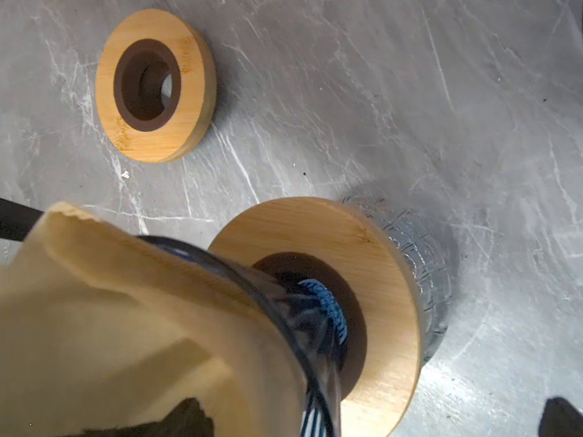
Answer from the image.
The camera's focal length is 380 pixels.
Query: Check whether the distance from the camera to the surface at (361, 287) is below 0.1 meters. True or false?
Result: false
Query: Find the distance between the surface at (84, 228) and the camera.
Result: 0.093 meters
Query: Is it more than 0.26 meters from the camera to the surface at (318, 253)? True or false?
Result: false
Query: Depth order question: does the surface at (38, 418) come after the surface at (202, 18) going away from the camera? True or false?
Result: false
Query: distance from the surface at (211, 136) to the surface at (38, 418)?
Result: 0.217 meters
